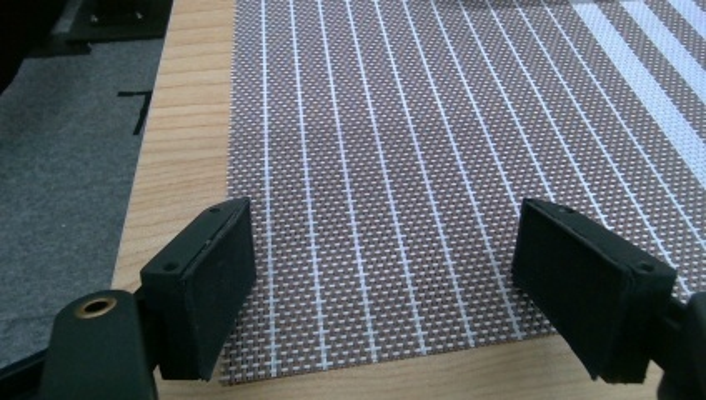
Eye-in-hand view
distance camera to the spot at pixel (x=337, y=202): 4 inches
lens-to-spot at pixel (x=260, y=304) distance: 4 inches
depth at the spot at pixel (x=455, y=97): 5 inches
